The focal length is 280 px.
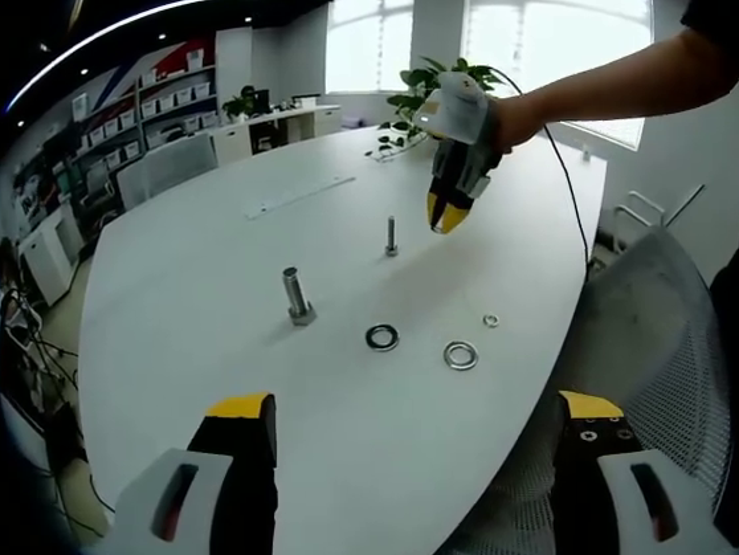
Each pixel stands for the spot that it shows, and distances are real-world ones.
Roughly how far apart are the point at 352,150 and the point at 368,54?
287.5 cm

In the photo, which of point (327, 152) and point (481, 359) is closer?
point (481, 359)

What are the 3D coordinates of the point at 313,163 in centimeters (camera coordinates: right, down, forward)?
(-18.3, -35.2, 81.3)

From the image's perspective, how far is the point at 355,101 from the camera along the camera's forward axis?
3117 millimetres

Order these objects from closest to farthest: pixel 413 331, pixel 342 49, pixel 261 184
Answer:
pixel 413 331
pixel 261 184
pixel 342 49

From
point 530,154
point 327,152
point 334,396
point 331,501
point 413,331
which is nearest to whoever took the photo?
point 331,501

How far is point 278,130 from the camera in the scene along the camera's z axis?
2.669m

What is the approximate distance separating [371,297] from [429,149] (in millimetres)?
821

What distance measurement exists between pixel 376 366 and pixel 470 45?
2.921m

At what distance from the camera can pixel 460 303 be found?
1.065 feet

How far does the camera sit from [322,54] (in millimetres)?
2997

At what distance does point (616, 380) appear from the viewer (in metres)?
0.181

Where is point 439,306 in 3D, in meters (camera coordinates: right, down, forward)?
(0.082, 0.035, 0.323)

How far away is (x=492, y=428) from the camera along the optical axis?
0.201 metres

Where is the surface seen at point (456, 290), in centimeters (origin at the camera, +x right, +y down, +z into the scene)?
(11.0, 1.7, 34.5)

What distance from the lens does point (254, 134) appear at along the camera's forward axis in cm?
247.8

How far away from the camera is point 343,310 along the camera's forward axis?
0.325 metres

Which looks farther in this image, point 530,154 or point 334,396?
point 530,154

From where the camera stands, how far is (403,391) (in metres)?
0.240

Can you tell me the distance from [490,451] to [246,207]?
2.062 ft

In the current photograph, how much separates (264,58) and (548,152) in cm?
450.6

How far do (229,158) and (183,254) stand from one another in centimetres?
210.0

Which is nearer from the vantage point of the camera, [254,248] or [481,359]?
[481,359]
